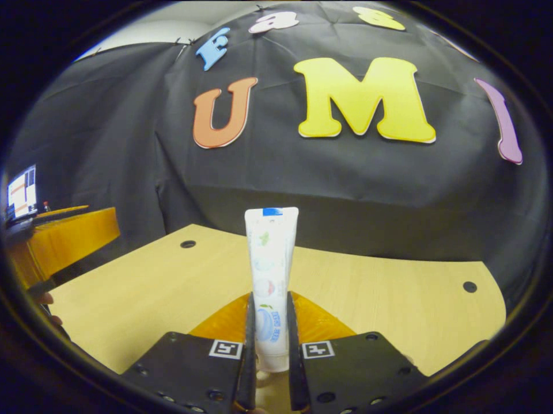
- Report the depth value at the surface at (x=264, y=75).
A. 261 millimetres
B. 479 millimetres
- B. 479 millimetres
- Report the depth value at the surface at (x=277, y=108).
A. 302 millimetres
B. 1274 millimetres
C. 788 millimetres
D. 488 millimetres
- D. 488 millimetres
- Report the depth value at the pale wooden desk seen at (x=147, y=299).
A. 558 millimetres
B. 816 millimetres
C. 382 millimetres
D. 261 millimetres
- D. 261 millimetres
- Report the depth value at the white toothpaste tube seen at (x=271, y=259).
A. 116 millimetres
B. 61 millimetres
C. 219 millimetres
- A. 116 millimetres
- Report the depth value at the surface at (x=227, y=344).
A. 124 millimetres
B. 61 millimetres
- B. 61 millimetres
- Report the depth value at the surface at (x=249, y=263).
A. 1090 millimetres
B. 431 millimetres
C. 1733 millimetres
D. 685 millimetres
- B. 431 millimetres
